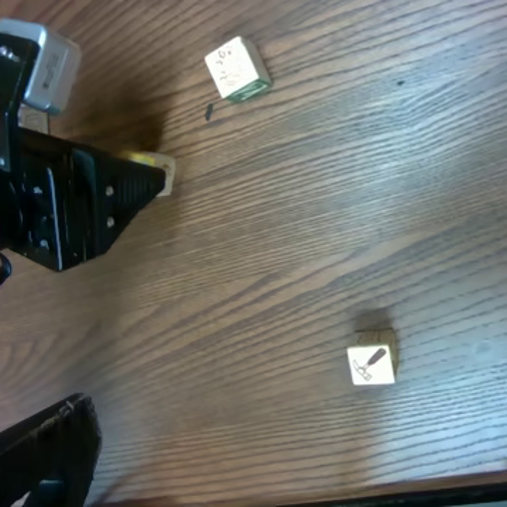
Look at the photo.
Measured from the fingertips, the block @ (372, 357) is 23.5 centimetres away.
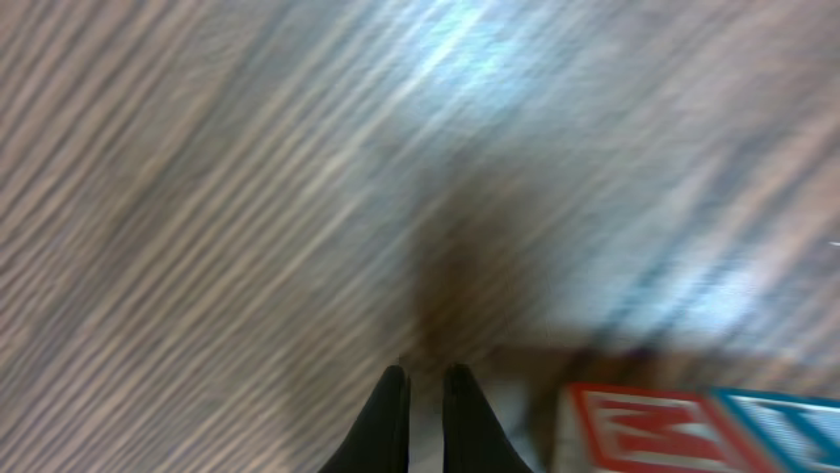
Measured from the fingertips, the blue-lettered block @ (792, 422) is 7.7 centimetres away.
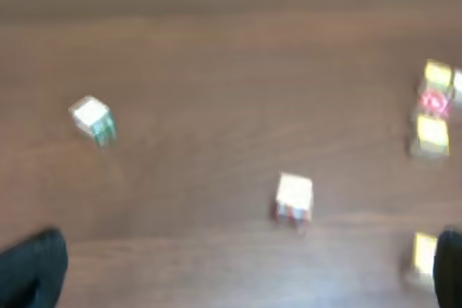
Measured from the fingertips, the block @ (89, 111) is 33.8 centimetres away.
